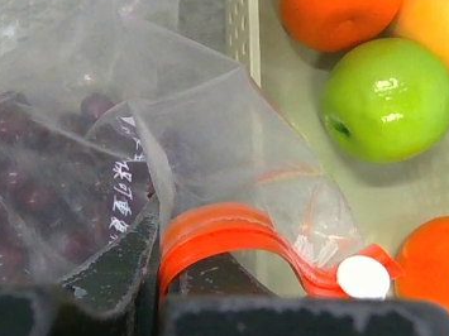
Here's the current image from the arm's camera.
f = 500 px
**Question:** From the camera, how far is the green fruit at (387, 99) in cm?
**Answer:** 28.7cm

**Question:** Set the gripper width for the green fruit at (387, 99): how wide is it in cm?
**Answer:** 7.8cm

